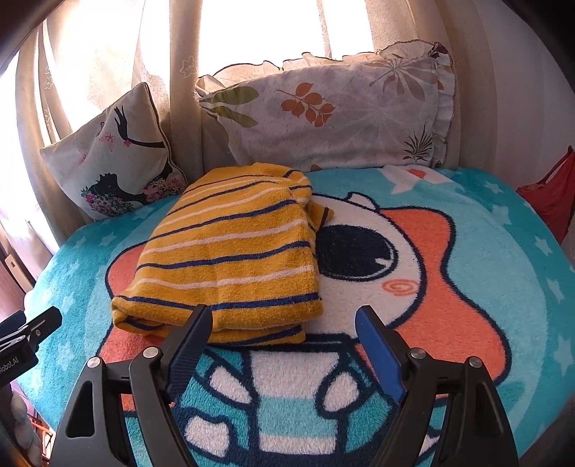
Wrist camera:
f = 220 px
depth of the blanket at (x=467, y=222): 8.8 in
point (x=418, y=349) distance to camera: 2.7 in
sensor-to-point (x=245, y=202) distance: 8.1 in
